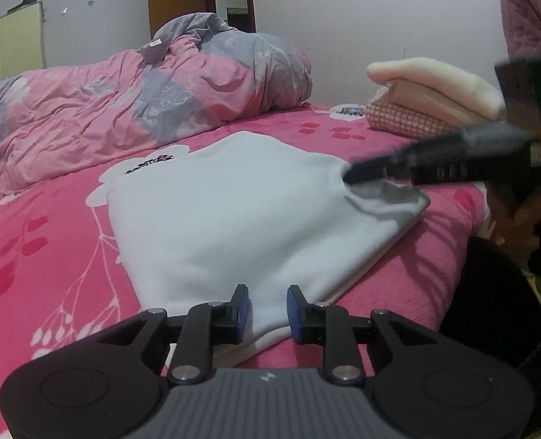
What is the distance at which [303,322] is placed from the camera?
0.099 metres

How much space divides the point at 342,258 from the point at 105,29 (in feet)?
8.925

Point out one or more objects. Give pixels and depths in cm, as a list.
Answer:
- pink floral bedspread [38,242]: 26.4 cm

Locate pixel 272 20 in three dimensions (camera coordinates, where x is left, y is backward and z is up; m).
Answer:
(-0.020, -1.636, 1.487)

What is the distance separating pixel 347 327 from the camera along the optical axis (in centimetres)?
8.3

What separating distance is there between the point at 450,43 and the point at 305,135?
3.643 feet

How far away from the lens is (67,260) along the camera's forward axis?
22.8 cm

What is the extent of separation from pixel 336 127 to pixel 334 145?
0.156 meters

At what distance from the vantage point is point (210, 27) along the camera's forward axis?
77.2 centimetres

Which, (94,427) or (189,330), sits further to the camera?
(189,330)

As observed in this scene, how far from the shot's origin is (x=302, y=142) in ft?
1.611

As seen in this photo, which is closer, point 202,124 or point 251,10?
point 202,124

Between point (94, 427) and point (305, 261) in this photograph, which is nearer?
point (94, 427)

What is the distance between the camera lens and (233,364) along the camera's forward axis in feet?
0.417

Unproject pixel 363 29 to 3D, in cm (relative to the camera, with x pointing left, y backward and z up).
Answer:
(-52.8, -120.3, 108.4)

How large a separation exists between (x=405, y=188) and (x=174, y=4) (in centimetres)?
264.0

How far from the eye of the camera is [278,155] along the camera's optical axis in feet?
0.940

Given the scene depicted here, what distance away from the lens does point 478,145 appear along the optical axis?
0.413ft
